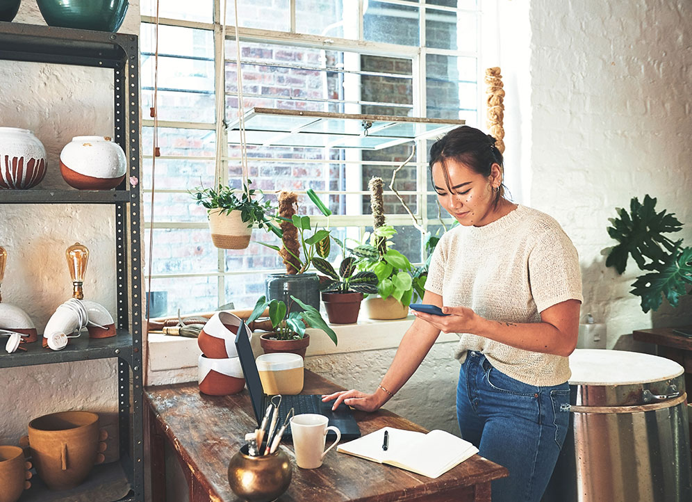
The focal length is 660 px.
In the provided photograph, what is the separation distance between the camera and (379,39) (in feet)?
10.7

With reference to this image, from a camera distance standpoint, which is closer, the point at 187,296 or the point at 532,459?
the point at 532,459

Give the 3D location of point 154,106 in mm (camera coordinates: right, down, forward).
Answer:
(-727, -548, 2498)

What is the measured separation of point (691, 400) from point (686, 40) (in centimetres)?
196

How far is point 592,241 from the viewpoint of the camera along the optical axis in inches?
136

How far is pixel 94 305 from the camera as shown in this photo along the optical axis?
2172 millimetres

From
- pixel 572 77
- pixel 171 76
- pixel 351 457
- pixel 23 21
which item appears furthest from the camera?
pixel 572 77

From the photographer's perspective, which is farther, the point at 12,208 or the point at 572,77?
the point at 572,77

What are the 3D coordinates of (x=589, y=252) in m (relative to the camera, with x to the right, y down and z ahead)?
(1.28, 0.01, 3.45)

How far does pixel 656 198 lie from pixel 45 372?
311 cm

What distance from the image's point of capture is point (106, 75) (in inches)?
95.0

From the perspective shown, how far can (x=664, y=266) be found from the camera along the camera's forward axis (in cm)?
335

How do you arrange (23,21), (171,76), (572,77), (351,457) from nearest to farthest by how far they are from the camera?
(351,457)
(23,21)
(171,76)
(572,77)

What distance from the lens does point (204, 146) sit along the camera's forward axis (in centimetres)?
293

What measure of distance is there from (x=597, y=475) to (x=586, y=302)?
1.29 meters

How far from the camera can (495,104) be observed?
326cm

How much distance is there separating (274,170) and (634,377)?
176 cm

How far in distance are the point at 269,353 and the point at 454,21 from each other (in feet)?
6.73

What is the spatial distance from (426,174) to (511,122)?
0.50 metres

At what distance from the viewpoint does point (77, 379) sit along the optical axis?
2.39m

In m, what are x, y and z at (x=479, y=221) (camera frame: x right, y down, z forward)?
(0.43, -0.10, 2.12)

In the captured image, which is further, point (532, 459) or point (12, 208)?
point (12, 208)

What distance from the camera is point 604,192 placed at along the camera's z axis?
3.47 metres
